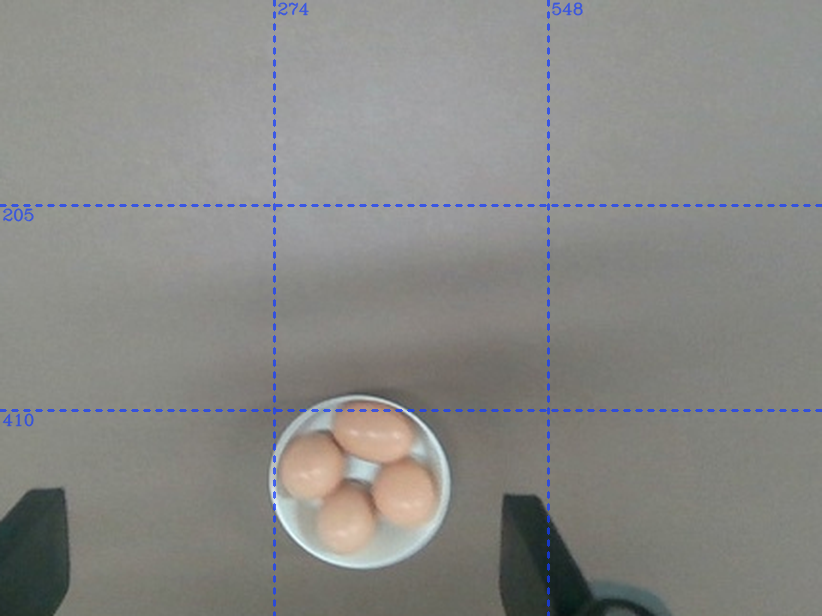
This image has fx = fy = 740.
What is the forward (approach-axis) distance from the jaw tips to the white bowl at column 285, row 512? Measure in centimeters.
32.3
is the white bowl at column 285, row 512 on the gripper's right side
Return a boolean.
false
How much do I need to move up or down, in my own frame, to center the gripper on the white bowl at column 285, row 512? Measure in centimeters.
16.2 down
